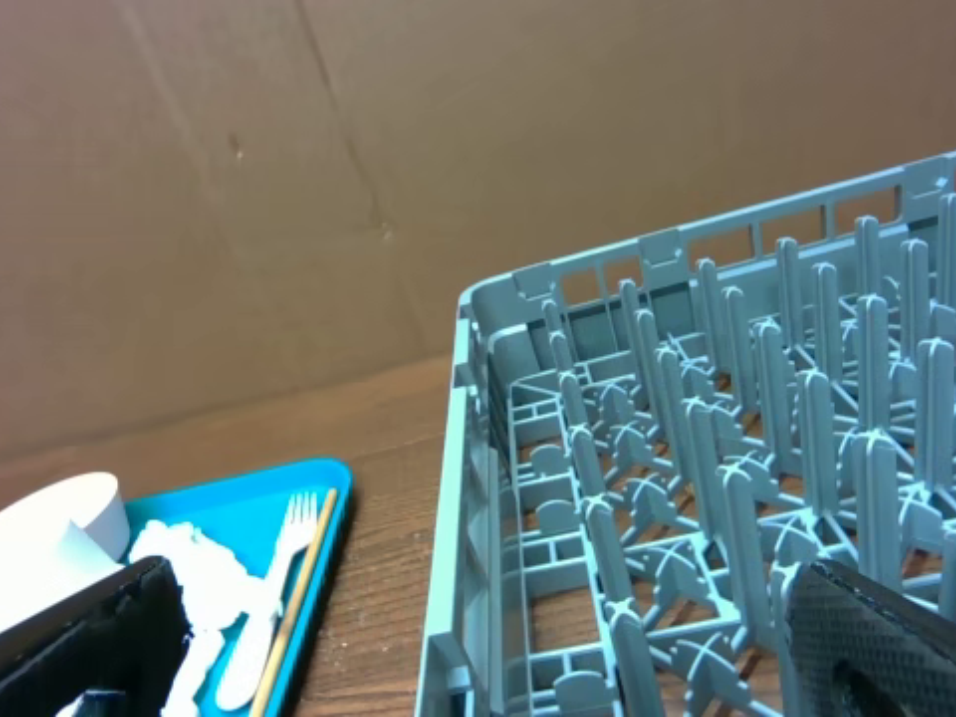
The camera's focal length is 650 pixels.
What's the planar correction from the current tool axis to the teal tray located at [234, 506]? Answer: 19.5 centimeters to the left; 23.7 centimeters down
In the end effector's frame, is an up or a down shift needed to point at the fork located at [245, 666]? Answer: down
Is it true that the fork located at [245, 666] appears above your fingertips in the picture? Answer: no
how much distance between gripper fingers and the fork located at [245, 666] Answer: 30.1 centimeters
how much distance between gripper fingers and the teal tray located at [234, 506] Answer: 44.7 centimeters
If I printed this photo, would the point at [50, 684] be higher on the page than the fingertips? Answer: no
